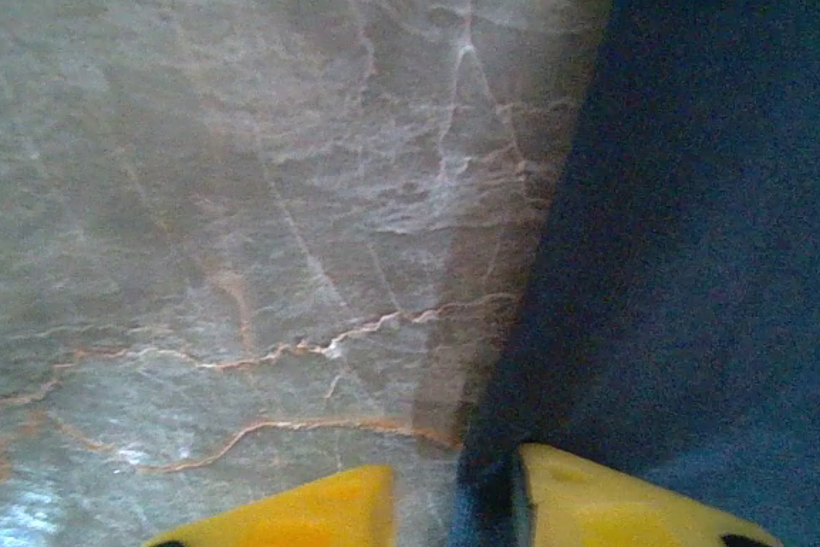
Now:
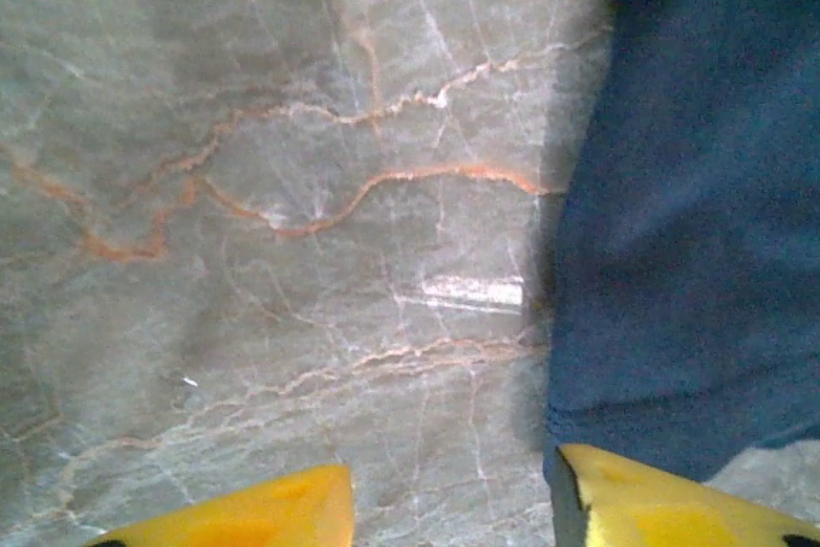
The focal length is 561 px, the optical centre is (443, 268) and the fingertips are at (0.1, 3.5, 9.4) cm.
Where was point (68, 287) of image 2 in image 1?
out of view
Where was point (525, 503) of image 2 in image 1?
out of view
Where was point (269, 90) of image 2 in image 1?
[112, 332]
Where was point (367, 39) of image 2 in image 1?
[231, 283]
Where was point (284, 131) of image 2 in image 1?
[136, 373]
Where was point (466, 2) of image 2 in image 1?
[364, 244]
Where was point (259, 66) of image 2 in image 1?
[98, 307]
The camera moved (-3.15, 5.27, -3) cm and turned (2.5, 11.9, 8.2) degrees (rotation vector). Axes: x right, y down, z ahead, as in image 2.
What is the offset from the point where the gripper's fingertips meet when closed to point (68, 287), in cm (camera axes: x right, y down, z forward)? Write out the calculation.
Match in image 1: out of view, so can't triangulate
Estimated depth ≈ 10.1 cm
Right of the camera = (x − centre x) × depth ÷ focal length = (68 − 443) × 10.1 ÷ 561 = -6.8 cm
Down from the camera = (y − centre y) × depth ÷ focal length = (287 − 268) × 10.1 ÷ 561 = 0.3 cm
Offset = (right, down, depth) − fingertips = (-6.8, 0.3, 10.1) − (0.1, 3.5, 9.4) = (-6.9, -3.2, 0.7) cm
Between the fingers? no
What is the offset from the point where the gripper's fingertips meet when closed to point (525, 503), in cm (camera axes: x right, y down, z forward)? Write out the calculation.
Match in image 1: out of view, so can't triangulate
Estimated depth ≈ 15.9 cm
Right of the camera = (x − centre x) × depth ÷ focal length = (525 − 443) × 15.9 ÷ 561 = 2.3 cm
Down from the camera = (y − centre y) × depth ÷ focal length = (503 − 268) × 15.9 ÷ 561 = 6.7 cm
Offset = (right, down, depth) − fingertips = (2.3, 6.7, 15.9) − (0.1, 3.5, 9.4) = (2.2, 3.2, 6.5) cm
Between the fingers? no
